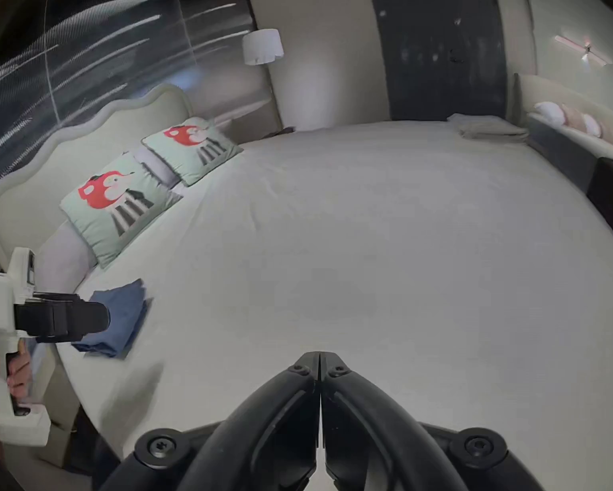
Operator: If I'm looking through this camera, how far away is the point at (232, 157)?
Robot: 1.148 metres
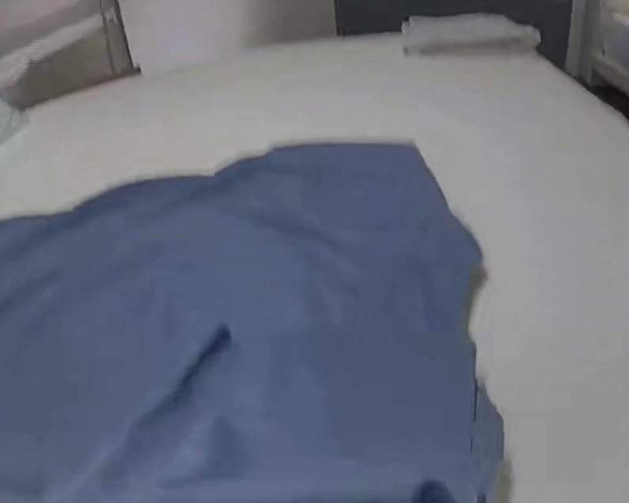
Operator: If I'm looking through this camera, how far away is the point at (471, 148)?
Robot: 0.522 metres
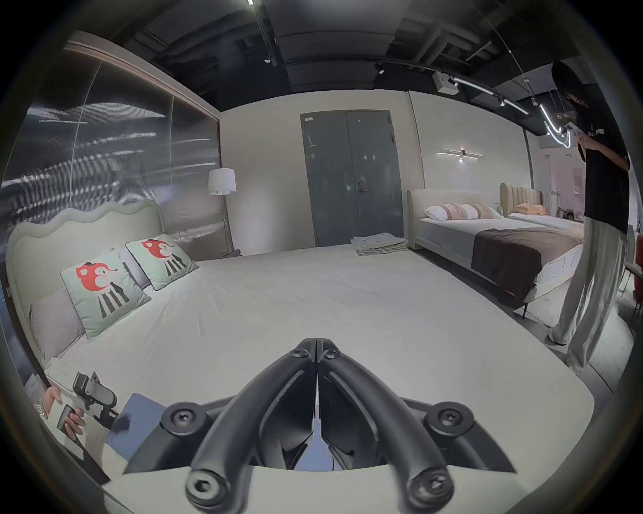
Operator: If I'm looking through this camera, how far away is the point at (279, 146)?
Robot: 2.574 metres
